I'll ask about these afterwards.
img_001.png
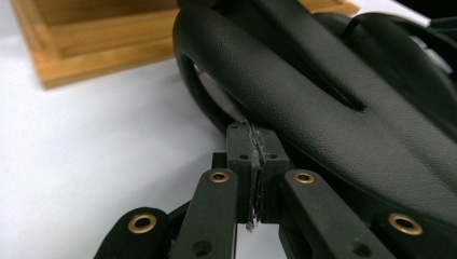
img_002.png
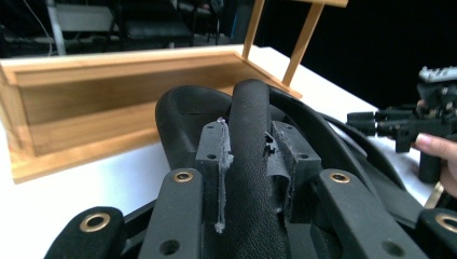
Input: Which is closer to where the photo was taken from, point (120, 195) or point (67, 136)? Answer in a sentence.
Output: I'd say point (120, 195).
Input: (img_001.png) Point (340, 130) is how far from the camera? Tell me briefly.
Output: 9.1 cm or so.
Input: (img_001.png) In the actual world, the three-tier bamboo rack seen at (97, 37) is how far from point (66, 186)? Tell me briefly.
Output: 15.1 cm
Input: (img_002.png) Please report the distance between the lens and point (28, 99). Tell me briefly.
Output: Close to 30.3 cm.
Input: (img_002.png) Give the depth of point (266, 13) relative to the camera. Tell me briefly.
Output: About 137.6 cm.
